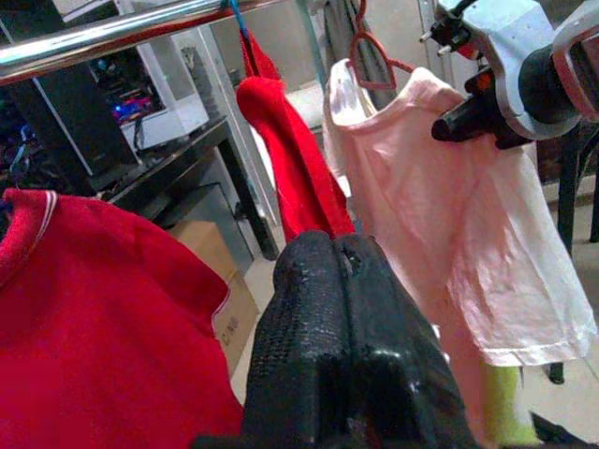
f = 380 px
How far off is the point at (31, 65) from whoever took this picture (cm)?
23.5
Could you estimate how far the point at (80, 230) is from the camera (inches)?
13.2
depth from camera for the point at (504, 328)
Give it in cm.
35.8
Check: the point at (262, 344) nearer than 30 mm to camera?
no
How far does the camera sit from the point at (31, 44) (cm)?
23.6
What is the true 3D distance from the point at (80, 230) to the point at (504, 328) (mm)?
399
